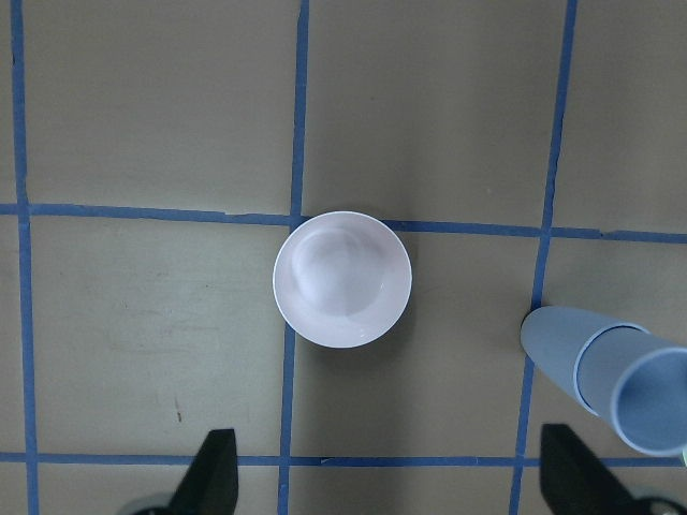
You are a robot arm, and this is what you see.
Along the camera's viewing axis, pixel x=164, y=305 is 18.3 inches out.
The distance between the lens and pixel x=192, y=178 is 17.6 inches.
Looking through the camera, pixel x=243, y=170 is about 17.7 inches away.
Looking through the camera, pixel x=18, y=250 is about 17.6 inches away.
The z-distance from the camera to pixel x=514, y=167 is 18.5 inches.
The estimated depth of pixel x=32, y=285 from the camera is 17.8 inches.
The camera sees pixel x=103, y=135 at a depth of 17.1 inches.
